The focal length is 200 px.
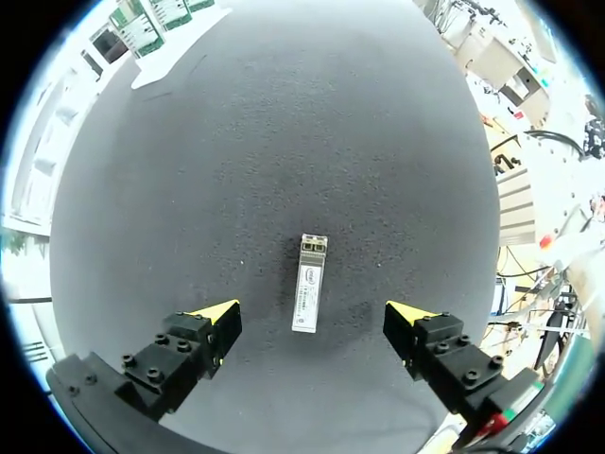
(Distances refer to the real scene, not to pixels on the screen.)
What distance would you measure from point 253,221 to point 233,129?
0.07 metres

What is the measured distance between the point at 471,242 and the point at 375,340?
0.10 m

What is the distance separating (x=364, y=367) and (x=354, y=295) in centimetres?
5.0

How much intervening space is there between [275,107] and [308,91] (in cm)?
3.0

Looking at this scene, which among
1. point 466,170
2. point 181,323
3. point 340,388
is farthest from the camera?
point 466,170

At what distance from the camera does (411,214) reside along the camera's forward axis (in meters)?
0.11

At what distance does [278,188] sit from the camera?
11.5 cm

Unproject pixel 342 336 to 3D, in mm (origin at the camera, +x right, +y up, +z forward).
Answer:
(18, -61, 104)

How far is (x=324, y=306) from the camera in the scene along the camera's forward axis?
0.11m

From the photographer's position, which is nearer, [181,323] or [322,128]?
[181,323]

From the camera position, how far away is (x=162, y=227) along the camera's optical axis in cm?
11.2

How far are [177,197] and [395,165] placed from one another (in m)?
0.15

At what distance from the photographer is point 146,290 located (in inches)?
4.11

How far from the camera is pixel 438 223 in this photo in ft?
0.37

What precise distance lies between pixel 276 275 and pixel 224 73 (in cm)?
19.0

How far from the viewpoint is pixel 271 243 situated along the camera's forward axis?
11.2cm

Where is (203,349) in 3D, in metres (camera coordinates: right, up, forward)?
(-0.044, -0.048, 0.061)

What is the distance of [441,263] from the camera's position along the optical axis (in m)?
0.11

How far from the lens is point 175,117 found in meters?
0.13

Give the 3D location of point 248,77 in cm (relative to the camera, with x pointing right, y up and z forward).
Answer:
(-5.6, 13.7, 13.1)

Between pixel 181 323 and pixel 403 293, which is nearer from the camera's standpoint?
pixel 181 323

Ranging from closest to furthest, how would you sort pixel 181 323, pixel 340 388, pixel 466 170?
pixel 181 323
pixel 340 388
pixel 466 170
